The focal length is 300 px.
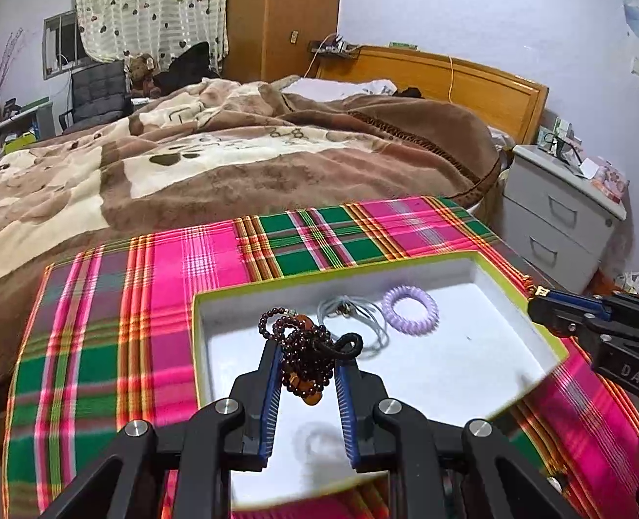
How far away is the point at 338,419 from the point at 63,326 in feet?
0.82

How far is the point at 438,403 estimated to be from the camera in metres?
0.19

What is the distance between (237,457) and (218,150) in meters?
0.73

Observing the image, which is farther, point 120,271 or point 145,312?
point 120,271

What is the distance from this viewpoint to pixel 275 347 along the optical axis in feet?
0.37

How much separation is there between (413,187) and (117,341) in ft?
2.03

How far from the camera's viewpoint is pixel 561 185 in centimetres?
63.0

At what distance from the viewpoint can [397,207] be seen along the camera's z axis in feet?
1.38

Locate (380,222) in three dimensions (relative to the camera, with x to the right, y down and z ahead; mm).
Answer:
(78, -47, 378)

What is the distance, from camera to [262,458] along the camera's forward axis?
0.202ft

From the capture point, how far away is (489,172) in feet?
2.41

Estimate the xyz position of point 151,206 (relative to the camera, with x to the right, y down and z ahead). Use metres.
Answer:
(-0.299, -0.098, 0.472)

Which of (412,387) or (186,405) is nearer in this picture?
(186,405)

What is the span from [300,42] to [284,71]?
247 mm

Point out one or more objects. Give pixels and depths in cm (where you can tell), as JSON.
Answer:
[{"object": "brown blanket", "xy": [241, 165], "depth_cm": 62.1}, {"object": "purple coil hair tie", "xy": [410, 309]}, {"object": "green-rimmed white box", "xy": [460, 384], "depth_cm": 19.9}, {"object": "dark red bead bracelet", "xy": [301, 352]}]

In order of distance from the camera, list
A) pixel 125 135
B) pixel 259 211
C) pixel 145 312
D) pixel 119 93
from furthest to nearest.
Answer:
pixel 119 93
pixel 125 135
pixel 259 211
pixel 145 312

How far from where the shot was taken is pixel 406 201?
440 millimetres

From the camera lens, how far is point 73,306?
0.21m
